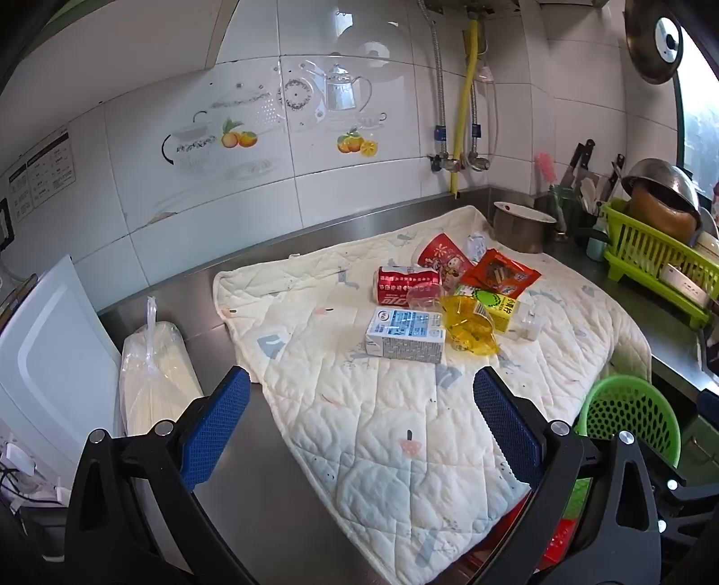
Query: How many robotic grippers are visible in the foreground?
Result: Two grippers
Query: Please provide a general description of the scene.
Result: The photo shows a kitchen counter with a white quilted cloth spread over it and a small pile of food and drink packaging on top. The tiled wall behind is decorated with pictures of fruit and kitchenware, and a green dish rack stands on the right. Dark robotic grippers with blue pads reach in from the bottom of the view.
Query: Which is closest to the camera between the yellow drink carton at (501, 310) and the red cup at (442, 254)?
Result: the yellow drink carton
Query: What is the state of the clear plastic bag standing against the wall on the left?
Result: Full and gathered at the top
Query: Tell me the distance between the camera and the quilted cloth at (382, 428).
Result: roughly 0.288 m
